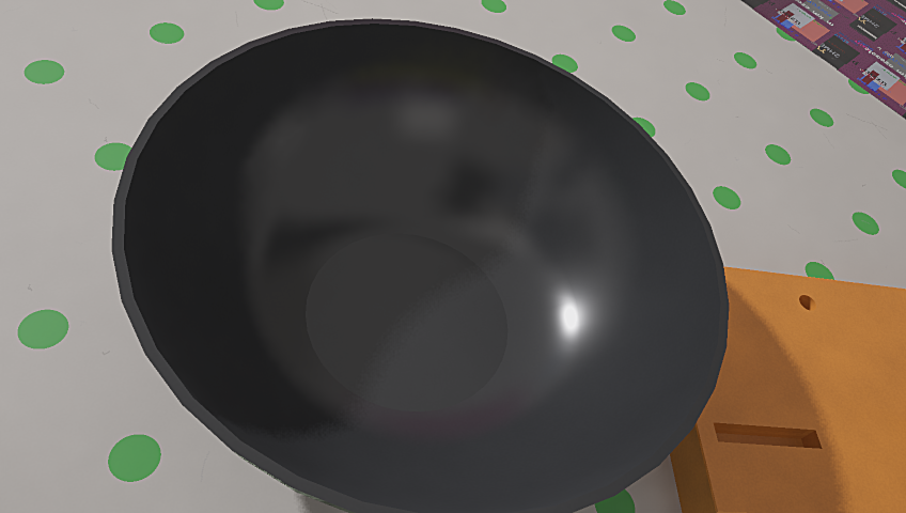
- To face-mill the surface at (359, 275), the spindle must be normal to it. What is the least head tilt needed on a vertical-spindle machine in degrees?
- About 0°.
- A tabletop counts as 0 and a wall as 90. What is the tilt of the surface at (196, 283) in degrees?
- About 55°.
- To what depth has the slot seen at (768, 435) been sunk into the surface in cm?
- About 1 centimetre.
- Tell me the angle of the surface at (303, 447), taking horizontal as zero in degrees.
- About 47°.
